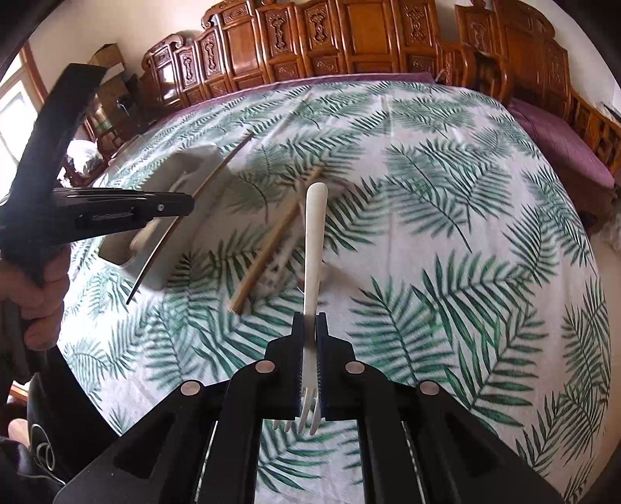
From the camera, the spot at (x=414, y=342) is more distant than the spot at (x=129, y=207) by 2 inches.
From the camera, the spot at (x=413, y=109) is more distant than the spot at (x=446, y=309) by 7 inches.
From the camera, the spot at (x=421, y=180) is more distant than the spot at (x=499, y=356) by 4 inches.
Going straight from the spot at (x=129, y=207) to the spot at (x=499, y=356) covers 10 inches.
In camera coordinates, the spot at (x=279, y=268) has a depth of 8 inches.
